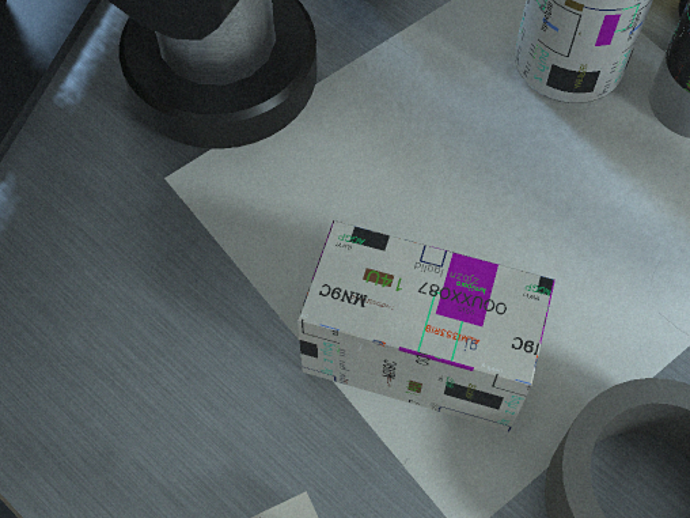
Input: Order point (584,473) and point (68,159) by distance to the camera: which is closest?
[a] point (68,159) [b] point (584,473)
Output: b
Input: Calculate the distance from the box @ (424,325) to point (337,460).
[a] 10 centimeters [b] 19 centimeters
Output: a
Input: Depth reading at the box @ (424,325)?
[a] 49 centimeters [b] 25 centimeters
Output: a
